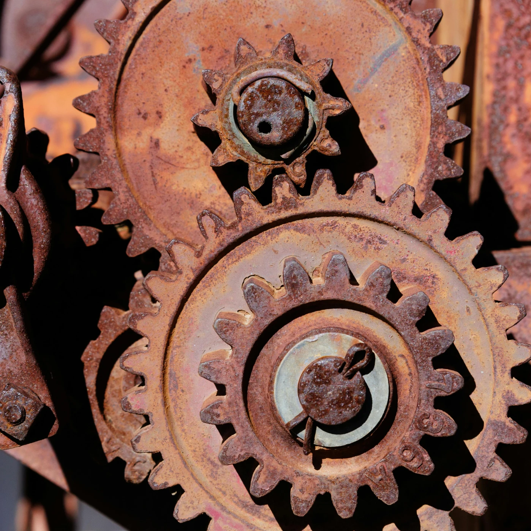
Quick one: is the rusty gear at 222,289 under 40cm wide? Yes.
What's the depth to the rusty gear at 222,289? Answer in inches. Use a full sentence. The rusty gear at 222,289 has a depth from the camera of 17.0in.
